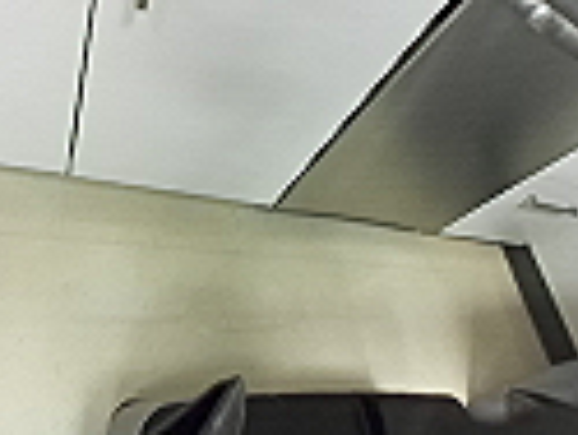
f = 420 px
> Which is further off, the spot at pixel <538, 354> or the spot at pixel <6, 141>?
The spot at pixel <538, 354>.
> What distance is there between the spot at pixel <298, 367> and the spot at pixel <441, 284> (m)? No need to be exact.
0.7 metres.
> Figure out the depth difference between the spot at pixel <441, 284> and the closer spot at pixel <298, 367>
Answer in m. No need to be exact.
0.4 metres.
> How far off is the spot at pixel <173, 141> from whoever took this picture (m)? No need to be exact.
0.8 metres.
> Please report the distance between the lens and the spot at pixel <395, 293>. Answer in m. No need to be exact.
1.3 metres.
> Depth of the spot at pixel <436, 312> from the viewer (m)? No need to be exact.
1.3 metres.
